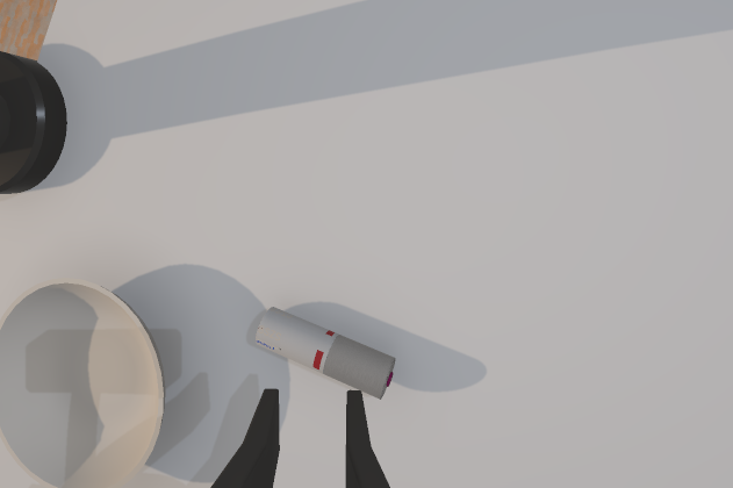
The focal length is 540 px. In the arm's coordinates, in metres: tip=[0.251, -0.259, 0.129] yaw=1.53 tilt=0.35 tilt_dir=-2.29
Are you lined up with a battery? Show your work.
Battery: at (325, 352)
Going straight down, the gripper lands at: (390, 323)
Error right in the image ≈ -0.029 m
Error up in the image ≈ -0.011 m
Image right, in the arm's axes = (cos(yaw), sin(yaw)) = (cos(1.53), sin(1.53)) = (0.041, 0.999)
Image up, in the arm's axes = (-sin(yaw), cos(yaw)) = (-0.999, 0.041)
Move = error right × image right + error up × image up = -0.029 × (0.041, 0.999) + (-0.011) × (-0.999, 0.041) = (0.010, -0.029) m
Target = tip + move = (0.251, -0.259) + (0.010, -0.029) = (0.261, -0.288) m
Length of the move = √(0.010² + (-0.029)²) = 0.031 m
Lined up (within 0.02 m)? 0.031 ≥ 0.02, so no
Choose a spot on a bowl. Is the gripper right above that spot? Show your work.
Bowl: at (76, 385)
Going straight down, the gripper lands at: (390, 323)
Error right in the image ≈ -0.194 m
Error up in the image ≈ -0.053 m
Image right, in the arm's axes = (cos(yaw), sin(yaw)) = (cos(1.53), sin(1.53)) = (0.041, 0.999)
Image up, in the arm's axes = (-sin(yaw), cos(yaw)) = (-0.999, 0.041)
Move = error right × image right + error up × image up = -0.194 × (0.041, 0.999) + (-0.053) × (-0.999, 0.041) = (0.045, -0.196) m
Target = tip + move = (0.251, -0.259) + (0.045, -0.196) = (0.296, -0.455) m
Length of the move = √(0.045² + (-0.196)²) = 0.201 m
Lined up (within 0.02 m)? 0.201 ≥ 0.02, so no
